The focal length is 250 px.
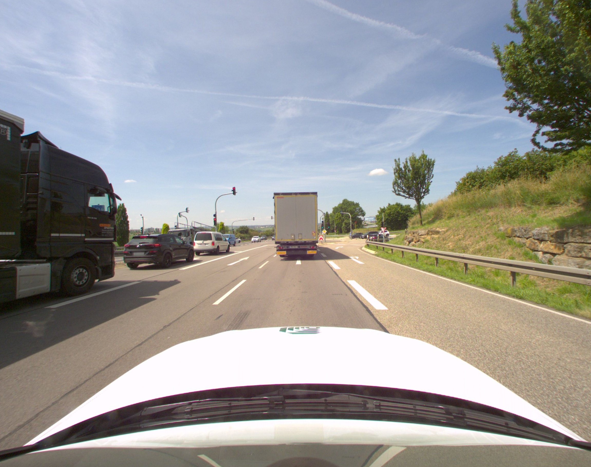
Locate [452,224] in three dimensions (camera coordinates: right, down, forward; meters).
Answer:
(9.75, -0.57, 15.43)

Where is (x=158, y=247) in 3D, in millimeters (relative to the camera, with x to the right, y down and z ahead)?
(-6370, 633, 11583)

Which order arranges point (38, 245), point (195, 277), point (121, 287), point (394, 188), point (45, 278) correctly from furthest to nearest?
point (394, 188) > point (195, 277) > point (121, 287) > point (38, 245) > point (45, 278)

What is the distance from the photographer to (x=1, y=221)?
4.81 metres

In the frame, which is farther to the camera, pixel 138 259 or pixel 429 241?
pixel 429 241

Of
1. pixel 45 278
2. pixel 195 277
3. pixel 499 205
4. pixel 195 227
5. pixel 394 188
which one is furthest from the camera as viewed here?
pixel 195 227

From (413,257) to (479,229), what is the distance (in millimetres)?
3697

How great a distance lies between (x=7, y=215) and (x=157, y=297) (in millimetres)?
3247

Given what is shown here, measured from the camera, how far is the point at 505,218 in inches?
462

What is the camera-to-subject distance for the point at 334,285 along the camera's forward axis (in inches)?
288

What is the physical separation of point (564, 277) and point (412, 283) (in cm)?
319

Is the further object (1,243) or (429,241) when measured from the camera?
(429,241)

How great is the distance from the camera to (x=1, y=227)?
4.83 meters

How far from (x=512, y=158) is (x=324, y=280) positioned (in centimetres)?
1412

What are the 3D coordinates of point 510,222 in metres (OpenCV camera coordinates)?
(9.39, -0.48, 10.83)

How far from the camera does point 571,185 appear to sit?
9.83 metres

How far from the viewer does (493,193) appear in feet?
46.4

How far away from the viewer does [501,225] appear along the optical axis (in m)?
11.3

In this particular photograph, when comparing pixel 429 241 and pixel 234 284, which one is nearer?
pixel 234 284

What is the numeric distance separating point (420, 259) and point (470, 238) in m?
2.62

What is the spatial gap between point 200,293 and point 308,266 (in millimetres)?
6146

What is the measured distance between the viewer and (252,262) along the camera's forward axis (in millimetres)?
14080

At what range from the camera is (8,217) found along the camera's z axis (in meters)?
4.99
